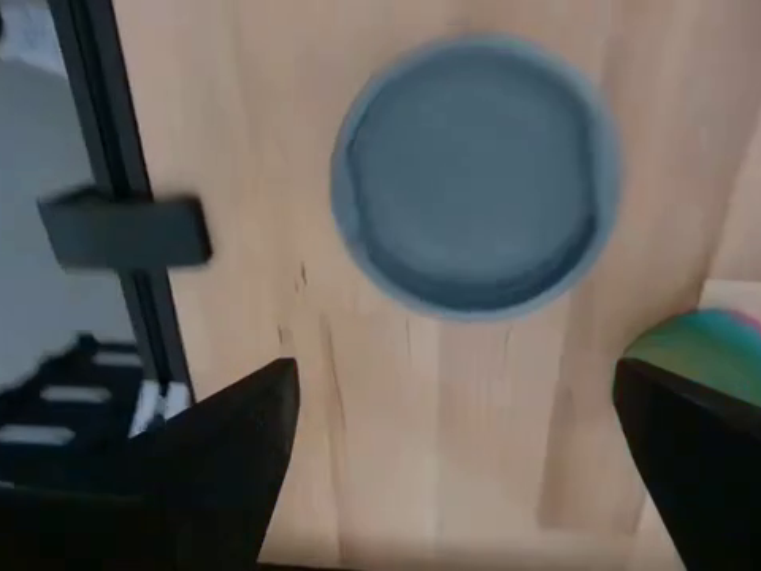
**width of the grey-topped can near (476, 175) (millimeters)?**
Approximately 94 millimeters

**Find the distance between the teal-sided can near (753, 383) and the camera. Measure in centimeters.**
Approximately 14.0 centimeters

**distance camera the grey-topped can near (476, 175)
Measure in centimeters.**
Approximately 16.8 centimeters

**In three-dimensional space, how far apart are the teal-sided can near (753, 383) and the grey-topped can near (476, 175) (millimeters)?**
Approximately 101 millimeters

